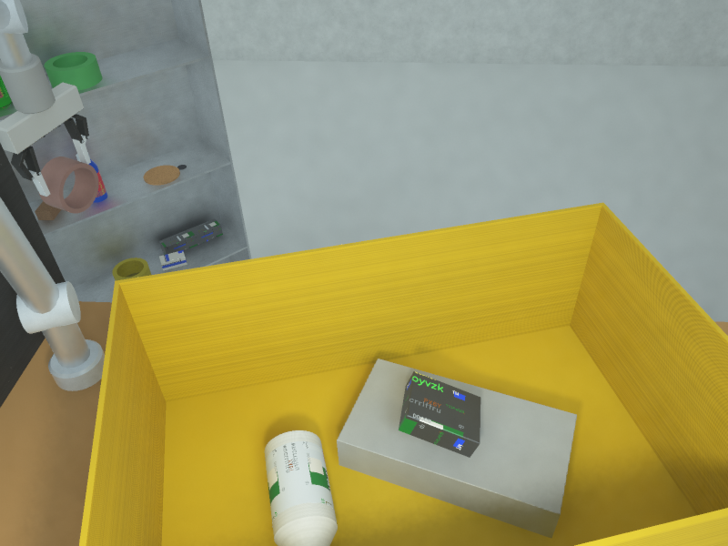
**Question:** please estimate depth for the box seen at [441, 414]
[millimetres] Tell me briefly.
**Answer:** Looking through the camera, the box seen at [441, 414] is about 678 mm away.

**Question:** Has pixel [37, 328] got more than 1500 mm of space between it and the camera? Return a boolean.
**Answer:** false

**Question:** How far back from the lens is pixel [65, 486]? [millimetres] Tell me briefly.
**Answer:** The camera sees pixel [65, 486] at a depth of 741 mm.

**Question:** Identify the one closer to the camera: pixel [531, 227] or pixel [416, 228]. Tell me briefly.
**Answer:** Of pixel [531, 227] and pixel [416, 228], nearest the camera position is pixel [531, 227].

